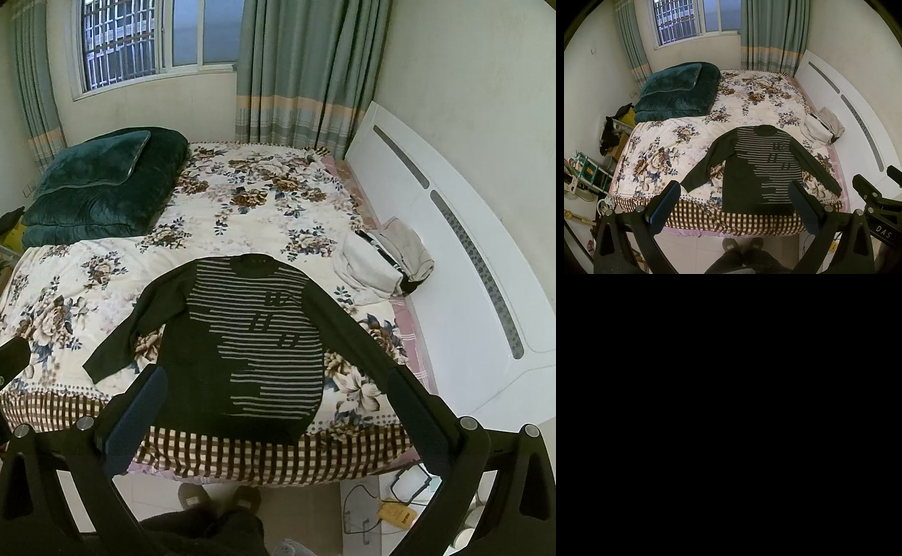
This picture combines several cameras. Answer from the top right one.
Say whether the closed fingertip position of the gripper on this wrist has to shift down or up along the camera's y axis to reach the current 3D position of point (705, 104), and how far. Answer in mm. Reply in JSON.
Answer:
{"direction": "up", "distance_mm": 339}

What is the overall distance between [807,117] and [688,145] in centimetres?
92.4

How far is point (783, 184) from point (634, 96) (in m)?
2.56

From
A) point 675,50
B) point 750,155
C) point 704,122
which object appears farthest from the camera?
point 675,50

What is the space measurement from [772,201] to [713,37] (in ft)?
6.35

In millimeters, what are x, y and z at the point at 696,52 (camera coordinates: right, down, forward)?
(-553, -1309, 1480)

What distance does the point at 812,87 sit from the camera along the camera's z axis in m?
1.17

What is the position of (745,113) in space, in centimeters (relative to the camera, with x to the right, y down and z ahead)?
(8.8, -24.2, 104.8)

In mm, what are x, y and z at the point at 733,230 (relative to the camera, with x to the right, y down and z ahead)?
(-4, 453, 564)

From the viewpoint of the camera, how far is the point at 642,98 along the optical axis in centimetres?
105.0

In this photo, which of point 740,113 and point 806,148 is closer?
point 806,148

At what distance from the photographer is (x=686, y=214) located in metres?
0.60

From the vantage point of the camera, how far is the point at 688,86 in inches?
40.66

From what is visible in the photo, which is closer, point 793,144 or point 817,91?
point 793,144

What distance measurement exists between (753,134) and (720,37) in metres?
1.46

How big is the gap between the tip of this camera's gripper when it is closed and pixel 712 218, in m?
0.61

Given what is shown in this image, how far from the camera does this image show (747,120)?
3.313 ft

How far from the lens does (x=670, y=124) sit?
1.01 m

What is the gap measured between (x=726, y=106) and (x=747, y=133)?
0.35 meters

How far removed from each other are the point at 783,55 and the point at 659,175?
195.0 centimetres

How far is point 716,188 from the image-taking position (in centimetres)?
69.0

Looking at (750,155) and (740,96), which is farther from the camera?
(740,96)

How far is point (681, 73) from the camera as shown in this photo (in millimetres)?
1061

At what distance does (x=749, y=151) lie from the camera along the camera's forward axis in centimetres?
84.2

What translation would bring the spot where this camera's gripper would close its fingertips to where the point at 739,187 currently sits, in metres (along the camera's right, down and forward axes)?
(0.025, 0.217, 0.568)

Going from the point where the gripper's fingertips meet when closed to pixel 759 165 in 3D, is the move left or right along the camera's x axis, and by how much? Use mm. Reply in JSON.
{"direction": "right", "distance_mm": 155}

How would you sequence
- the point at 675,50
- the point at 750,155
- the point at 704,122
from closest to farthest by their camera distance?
the point at 750,155 → the point at 704,122 → the point at 675,50
